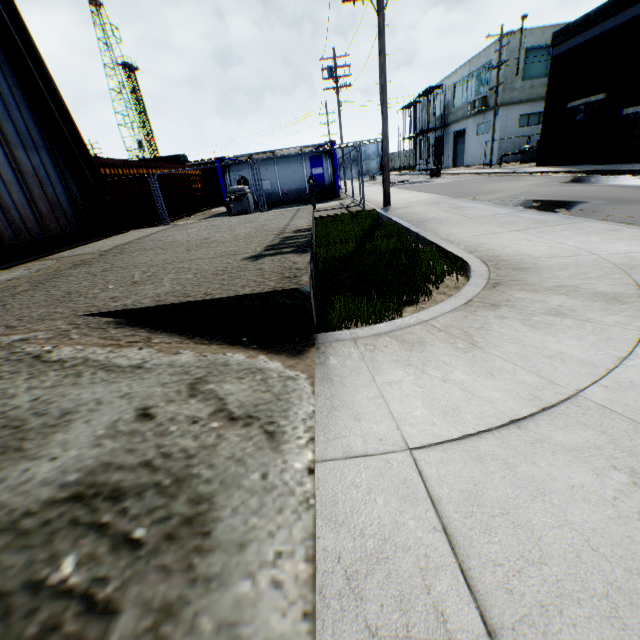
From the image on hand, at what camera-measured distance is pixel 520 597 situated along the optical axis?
110 cm

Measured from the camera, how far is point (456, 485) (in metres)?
1.50

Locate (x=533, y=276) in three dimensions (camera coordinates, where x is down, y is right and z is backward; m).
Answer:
(-0.51, 2.51, -3.76)

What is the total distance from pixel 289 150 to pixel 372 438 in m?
20.0

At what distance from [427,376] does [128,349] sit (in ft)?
7.59

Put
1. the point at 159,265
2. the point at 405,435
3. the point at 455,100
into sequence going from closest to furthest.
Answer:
the point at 405,435 → the point at 159,265 → the point at 455,100

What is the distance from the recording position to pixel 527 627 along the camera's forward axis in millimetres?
1030

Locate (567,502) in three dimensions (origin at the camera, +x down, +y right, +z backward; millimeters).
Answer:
(781, 1060, -1370)

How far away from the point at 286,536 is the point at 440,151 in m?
53.8

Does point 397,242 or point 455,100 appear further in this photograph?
point 455,100

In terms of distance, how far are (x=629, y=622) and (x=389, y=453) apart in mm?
961

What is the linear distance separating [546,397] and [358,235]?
6075mm

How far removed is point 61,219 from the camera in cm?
808

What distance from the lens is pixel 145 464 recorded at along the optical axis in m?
1.61

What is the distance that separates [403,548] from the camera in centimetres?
129

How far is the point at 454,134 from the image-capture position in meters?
38.9

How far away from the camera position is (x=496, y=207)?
8586 mm

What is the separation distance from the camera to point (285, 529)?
1.39m

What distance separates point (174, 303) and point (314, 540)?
233 cm

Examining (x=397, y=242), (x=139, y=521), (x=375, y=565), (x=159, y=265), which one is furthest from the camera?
(x=397, y=242)

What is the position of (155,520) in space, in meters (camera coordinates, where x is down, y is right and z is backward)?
(0.86, -0.70, -1.37)

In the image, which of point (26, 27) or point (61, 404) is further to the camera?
point (26, 27)

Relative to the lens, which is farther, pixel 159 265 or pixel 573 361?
pixel 159 265
